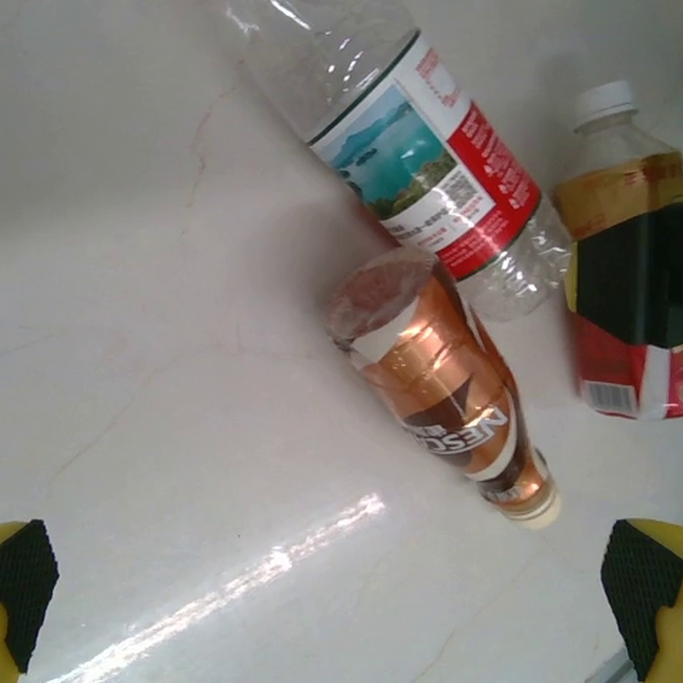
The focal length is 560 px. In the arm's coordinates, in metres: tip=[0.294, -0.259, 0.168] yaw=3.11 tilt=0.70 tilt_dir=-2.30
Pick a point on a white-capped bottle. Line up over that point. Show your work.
White-capped bottle: at (350, 71)
Going straight down, the gripper lands at: (148, 450)
Error right in the image ≈ 0.064 m
Error up in the image ≈ 0.147 m
Image right, in the arm's axes = (cos(yaw), sin(yaw)) = (cos(3.11), sin(3.11)) = (-1.000, 0.032)
Image up, in the arm's axes = (-sin(yaw), cos(yaw)) = (-0.032, -1.000)
Move = error right × image right + error up × image up = 0.064 × (-1.000, 0.032) + 0.147 × (-0.032, -1.000) = (-0.069, -0.145) m
Goal = tip + move = (0.294, -0.259) + (-0.069, -0.145) = (0.225, -0.404) m
Distance to move = √((-0.069)² + (-0.145)²) = 0.161 m
Lined up before the move (within 0.02 m)? 0.161 ≥ 0.02, so no
